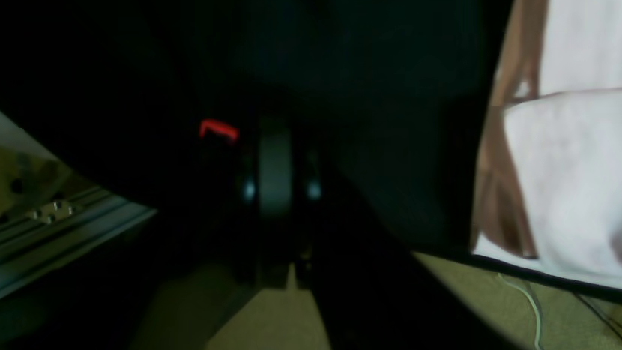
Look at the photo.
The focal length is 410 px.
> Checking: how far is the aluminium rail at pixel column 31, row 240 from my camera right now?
0.453 m
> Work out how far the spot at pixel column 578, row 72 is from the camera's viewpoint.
0.167 m
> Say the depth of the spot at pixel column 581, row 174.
0.167 m
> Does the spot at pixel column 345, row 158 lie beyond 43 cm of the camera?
no
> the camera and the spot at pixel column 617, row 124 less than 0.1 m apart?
no
